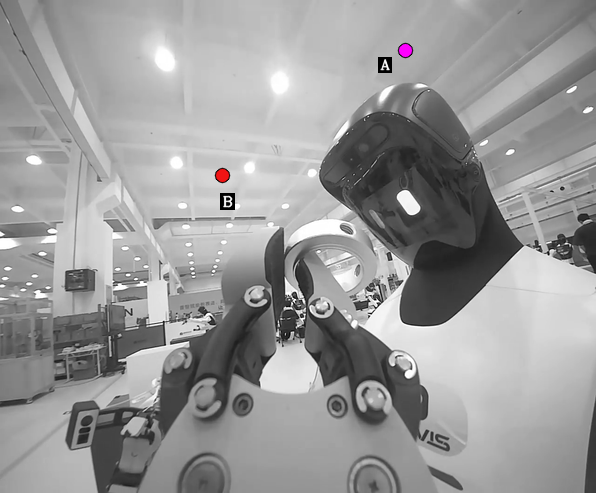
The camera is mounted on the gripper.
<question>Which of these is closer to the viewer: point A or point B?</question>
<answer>Point A</answer>
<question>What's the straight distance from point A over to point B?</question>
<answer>Around 14.1 ft</answer>
